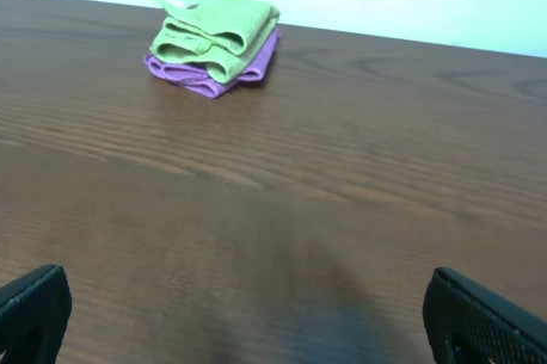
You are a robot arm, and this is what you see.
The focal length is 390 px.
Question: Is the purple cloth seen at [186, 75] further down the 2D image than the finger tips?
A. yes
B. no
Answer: B. no

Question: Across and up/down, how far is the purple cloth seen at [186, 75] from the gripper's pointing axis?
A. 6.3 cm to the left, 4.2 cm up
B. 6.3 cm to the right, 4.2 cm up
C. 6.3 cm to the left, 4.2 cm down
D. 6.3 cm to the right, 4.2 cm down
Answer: C. 6.3 cm to the left, 4.2 cm down

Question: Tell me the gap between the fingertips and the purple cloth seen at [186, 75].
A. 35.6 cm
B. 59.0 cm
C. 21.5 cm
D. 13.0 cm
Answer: A. 35.6 cm

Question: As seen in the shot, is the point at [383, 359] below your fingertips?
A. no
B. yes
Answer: B. yes

